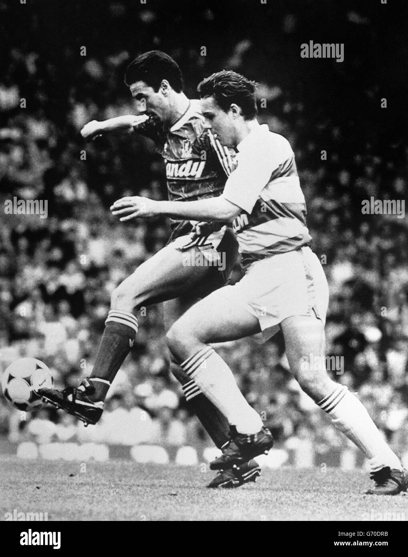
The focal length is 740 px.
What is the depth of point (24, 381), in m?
3.803
